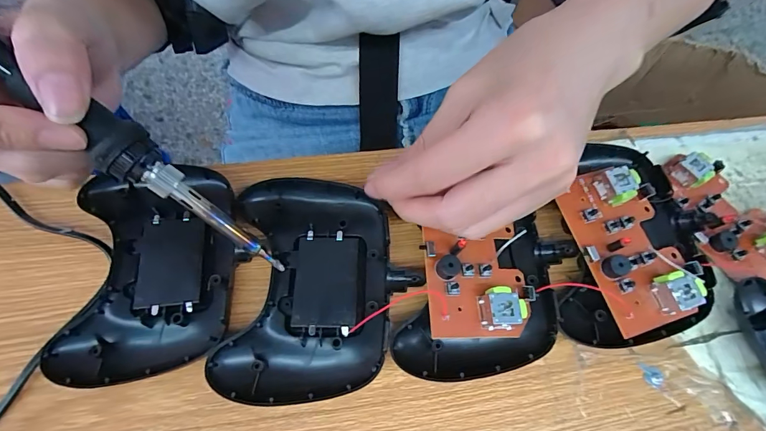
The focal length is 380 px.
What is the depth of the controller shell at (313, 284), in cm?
22.0
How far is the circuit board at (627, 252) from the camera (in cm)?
21.5
